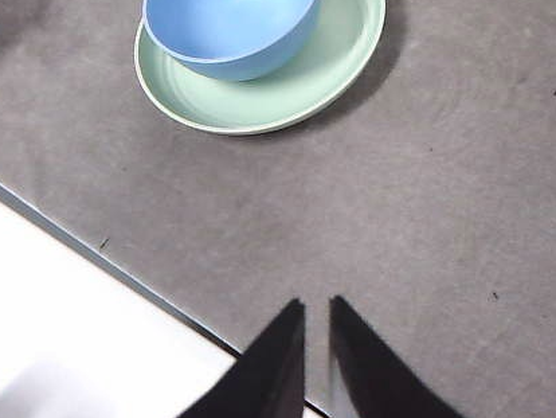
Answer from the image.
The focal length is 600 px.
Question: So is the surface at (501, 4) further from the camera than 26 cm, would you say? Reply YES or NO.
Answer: YES

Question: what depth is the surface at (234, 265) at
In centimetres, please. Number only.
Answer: 40.9

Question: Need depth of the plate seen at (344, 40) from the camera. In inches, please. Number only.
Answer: 17.8

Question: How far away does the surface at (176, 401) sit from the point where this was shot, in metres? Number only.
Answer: 0.383

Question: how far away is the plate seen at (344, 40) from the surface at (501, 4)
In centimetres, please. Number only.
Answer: 12.0

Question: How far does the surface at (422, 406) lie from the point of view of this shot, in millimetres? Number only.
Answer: 81

